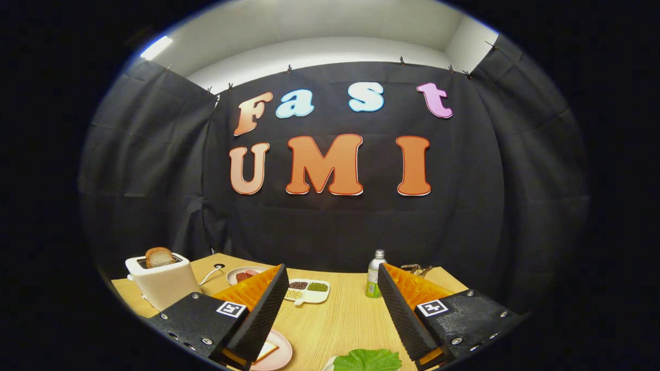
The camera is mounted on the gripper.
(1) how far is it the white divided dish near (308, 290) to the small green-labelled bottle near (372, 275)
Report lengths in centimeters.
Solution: 21.7 centimeters
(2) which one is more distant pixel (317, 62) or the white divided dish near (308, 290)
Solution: pixel (317, 62)
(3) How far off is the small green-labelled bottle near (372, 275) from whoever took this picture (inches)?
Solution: 16.7 inches
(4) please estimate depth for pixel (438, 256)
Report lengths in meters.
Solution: 0.670 meters
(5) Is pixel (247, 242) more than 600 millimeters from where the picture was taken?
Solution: yes
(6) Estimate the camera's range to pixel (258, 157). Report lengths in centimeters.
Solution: 91.9 centimeters
